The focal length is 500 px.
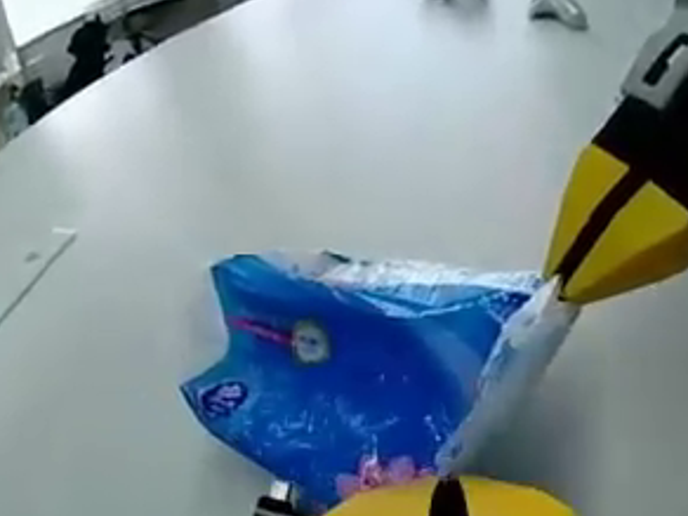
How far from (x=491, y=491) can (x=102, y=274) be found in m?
0.321

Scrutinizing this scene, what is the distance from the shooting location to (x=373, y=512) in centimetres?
9.1

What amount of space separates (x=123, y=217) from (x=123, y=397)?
20.2cm

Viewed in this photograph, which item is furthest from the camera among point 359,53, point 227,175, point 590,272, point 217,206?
point 359,53

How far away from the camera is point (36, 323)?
31.1 cm

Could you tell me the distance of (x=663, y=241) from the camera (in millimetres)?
118

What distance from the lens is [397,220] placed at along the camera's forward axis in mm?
302

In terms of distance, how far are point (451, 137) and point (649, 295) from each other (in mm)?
208

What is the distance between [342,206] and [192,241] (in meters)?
0.109

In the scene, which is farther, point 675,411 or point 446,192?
point 446,192

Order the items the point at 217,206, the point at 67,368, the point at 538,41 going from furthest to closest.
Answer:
the point at 538,41 > the point at 217,206 > the point at 67,368

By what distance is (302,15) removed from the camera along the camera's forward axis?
36.41 inches

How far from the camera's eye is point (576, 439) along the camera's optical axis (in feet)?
0.545

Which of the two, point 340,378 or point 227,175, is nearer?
point 340,378

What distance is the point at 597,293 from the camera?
0.136m

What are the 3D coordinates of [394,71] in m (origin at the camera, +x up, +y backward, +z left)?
(0.204, -0.520, -0.051)

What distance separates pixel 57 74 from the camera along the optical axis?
7.217 feet

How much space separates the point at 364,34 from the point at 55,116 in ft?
2.003

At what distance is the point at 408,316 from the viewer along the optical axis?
15.6cm

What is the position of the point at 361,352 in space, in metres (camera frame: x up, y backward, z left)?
(-0.031, -0.161, -0.005)

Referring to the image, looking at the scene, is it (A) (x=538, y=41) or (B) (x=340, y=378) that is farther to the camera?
(A) (x=538, y=41)

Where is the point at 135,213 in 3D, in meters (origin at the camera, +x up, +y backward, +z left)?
(0.038, -0.396, 0.178)

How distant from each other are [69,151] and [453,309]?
0.630 metres
